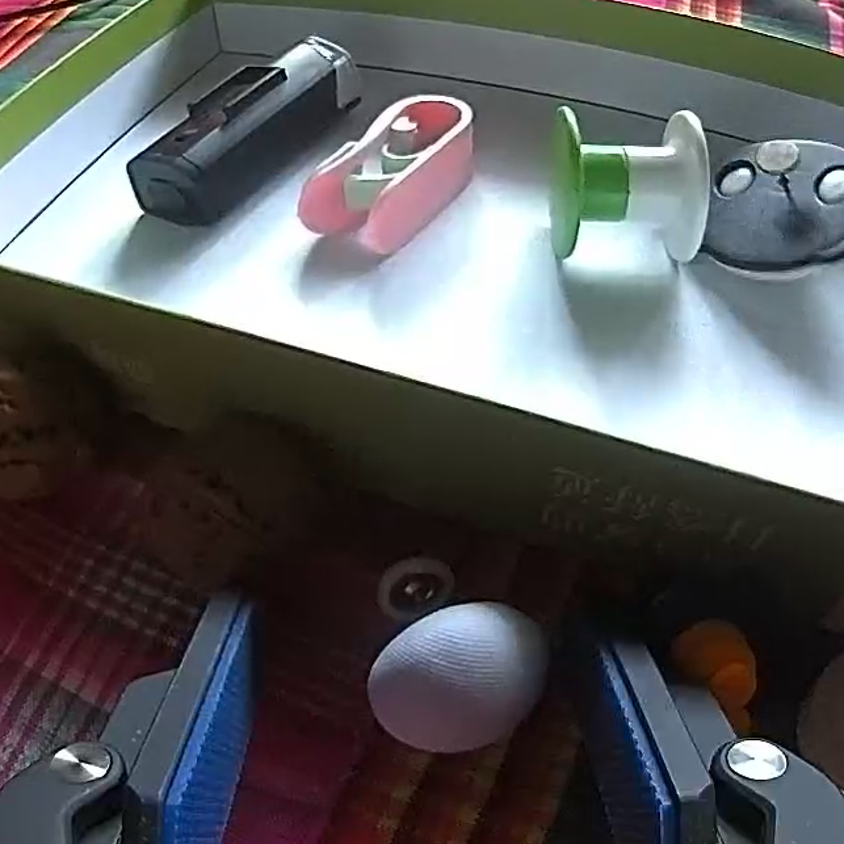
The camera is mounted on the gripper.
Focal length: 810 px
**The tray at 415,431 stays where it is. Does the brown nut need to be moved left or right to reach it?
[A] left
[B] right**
B

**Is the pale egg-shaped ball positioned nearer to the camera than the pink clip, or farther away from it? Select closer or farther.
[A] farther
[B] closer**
B

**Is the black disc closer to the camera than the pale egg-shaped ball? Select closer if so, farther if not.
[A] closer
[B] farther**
B

